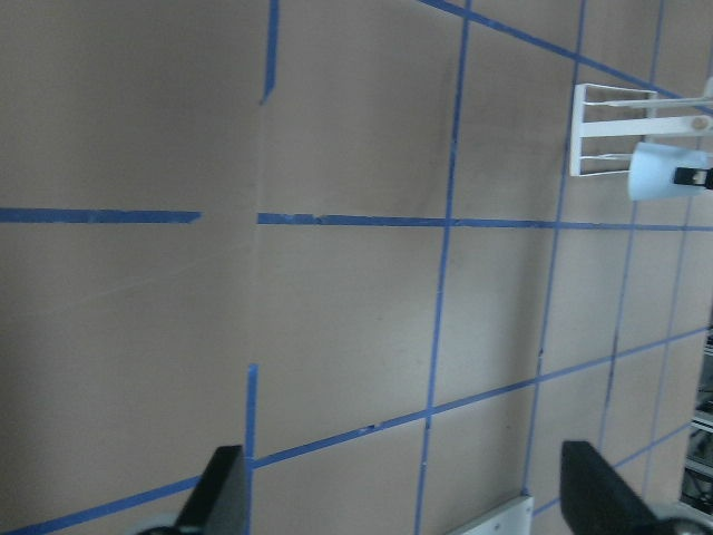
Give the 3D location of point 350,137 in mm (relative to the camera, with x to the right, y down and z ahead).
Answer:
(-9, -132, 519)

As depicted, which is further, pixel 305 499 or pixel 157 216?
pixel 305 499

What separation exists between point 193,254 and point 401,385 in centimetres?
30.3

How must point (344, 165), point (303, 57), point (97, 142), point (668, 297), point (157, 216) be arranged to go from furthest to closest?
point (668, 297), point (344, 165), point (303, 57), point (157, 216), point (97, 142)

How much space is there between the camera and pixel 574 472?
13.5 cm

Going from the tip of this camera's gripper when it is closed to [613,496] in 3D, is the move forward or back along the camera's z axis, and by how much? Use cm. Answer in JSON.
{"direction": "back", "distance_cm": 4.5}

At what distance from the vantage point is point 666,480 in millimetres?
1217

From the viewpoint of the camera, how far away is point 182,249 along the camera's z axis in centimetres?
43.2

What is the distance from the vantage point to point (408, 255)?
1.945ft

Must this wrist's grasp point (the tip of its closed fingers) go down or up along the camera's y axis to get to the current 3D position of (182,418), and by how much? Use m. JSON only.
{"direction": "down", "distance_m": 0.073}

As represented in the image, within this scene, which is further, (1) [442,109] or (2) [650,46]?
(2) [650,46]

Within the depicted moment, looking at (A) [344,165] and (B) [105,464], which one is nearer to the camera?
(B) [105,464]

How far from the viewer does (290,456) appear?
531 millimetres

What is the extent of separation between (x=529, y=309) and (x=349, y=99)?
16.79 inches

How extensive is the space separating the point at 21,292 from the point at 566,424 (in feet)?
2.693

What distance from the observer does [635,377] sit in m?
1.021

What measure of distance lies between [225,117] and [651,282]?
2.941 ft

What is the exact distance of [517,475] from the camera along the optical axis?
80.7cm

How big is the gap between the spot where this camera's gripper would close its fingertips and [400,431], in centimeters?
49.0

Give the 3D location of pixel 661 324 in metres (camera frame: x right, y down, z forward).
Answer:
(0.621, 0.114, 1.063)

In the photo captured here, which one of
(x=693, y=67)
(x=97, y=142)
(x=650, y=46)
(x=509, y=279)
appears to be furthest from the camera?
(x=693, y=67)

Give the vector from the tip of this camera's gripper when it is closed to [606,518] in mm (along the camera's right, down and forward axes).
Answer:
(44, 0, -42)

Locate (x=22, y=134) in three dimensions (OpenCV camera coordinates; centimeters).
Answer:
(-23.1, -9.3, 35.2)

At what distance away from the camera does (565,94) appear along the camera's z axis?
2.410 ft

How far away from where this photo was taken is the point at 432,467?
2.212ft

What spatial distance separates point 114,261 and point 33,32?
6.52 inches

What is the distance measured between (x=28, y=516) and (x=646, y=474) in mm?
1182
